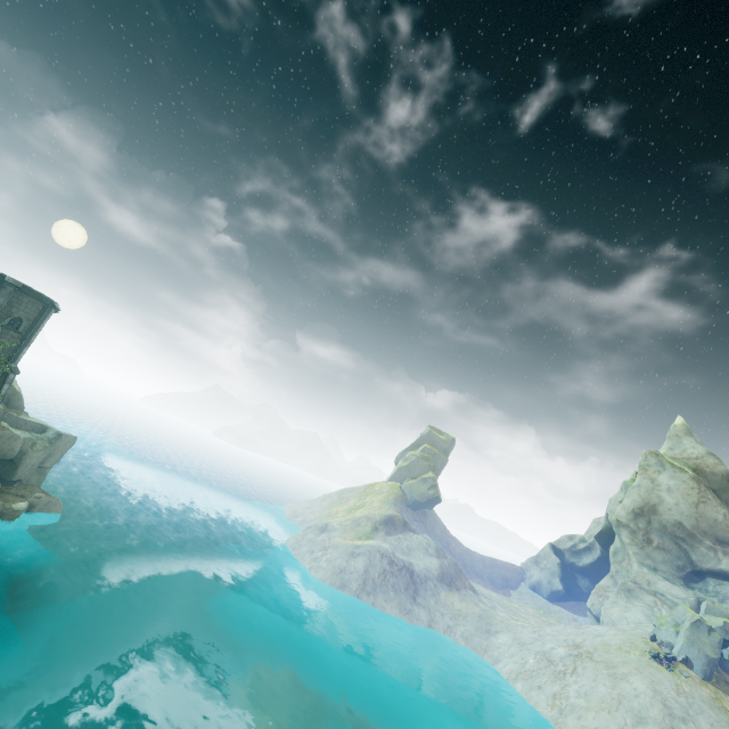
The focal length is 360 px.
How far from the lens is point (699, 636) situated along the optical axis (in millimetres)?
29641

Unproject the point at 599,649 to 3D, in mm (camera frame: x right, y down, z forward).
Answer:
(19793, 24010, 30672)

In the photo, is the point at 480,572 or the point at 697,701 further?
the point at 480,572

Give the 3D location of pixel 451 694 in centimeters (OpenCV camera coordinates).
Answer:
(710, 2687, 2970)

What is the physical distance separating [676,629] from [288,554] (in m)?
37.6

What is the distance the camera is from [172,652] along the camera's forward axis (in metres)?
29.1

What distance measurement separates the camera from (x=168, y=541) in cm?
5212

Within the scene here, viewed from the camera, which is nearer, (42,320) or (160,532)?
(42,320)

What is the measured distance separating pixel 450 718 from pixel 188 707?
18295mm

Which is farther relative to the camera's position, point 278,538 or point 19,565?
point 278,538

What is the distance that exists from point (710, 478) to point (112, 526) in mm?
77763

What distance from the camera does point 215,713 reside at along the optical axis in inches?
976

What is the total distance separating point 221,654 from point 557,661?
27.4 meters

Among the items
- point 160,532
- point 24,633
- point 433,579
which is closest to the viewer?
point 24,633

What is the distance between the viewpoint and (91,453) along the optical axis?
244ft

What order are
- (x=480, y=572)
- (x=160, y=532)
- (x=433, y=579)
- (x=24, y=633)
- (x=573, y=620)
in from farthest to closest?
1. (x=480, y=572)
2. (x=160, y=532)
3. (x=573, y=620)
4. (x=433, y=579)
5. (x=24, y=633)

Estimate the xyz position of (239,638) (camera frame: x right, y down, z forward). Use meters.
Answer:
(-10.14, 22.28, 29.64)

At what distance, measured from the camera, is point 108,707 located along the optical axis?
21750mm

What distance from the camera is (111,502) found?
57.5m

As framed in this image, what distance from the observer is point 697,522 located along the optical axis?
132ft

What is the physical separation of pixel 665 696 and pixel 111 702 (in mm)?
37222

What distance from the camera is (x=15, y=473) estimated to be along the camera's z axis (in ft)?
92.0

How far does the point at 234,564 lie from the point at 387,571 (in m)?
18.8
